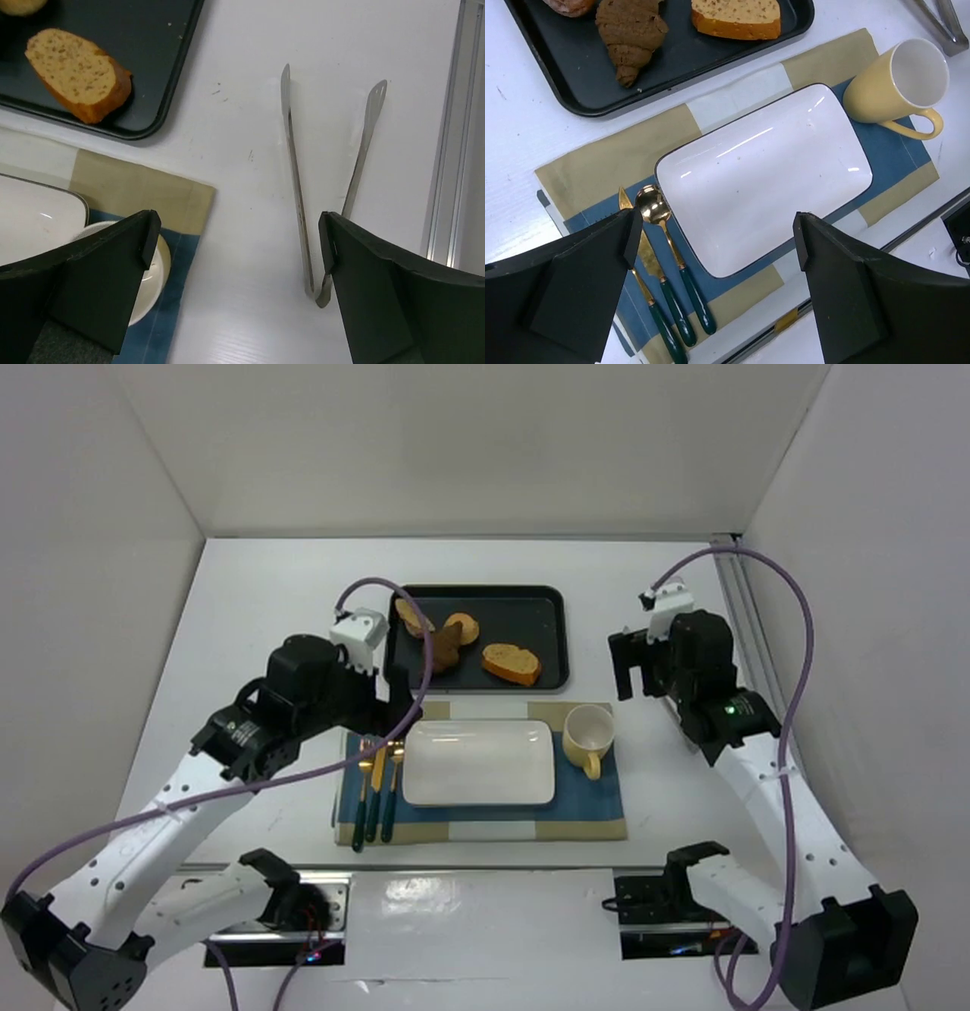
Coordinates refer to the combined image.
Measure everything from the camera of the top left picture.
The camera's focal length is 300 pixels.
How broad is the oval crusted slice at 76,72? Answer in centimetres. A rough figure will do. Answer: roughly 7 cm
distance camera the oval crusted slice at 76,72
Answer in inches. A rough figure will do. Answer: roughly 12 in
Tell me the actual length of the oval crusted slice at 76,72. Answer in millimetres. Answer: roughly 116 mm
